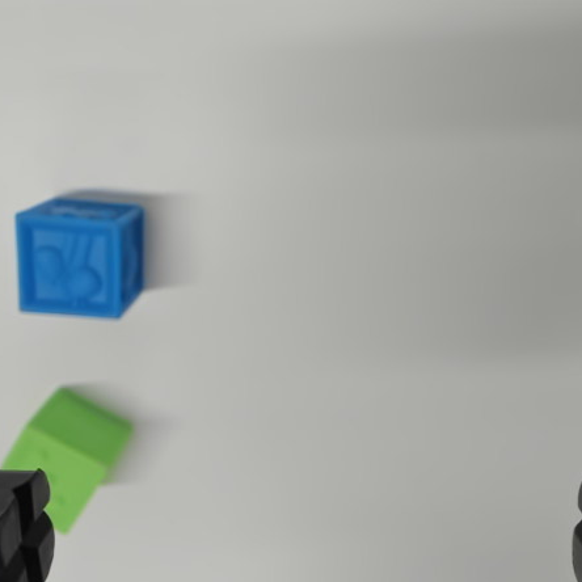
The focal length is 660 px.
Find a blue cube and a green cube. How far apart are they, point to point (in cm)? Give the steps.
Blue cube: pixel (79, 256), depth: about 35.6 cm
Green cube: pixel (71, 454), depth: about 38.9 cm
Difference across the image: about 11.4 cm
Depth difference = 38.9 - 35.6 = 3.3 cm
Distance = sqrt(difference across the image^2 + depth difference^2) = sqrt(11.4^2 + 3.3^2) = 11.9 cm
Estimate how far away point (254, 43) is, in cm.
36.9
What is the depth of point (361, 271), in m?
0.41
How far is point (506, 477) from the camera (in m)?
0.46
